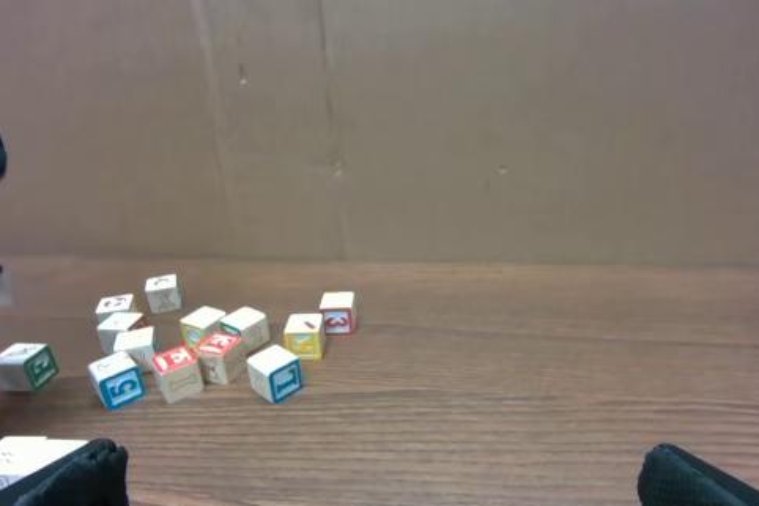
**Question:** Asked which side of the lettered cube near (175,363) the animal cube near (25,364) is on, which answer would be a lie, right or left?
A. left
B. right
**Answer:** B

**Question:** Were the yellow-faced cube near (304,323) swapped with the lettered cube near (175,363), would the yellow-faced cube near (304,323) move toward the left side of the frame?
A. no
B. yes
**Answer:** B

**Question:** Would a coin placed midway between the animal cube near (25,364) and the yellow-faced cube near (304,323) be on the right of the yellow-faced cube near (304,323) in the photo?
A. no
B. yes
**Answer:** A

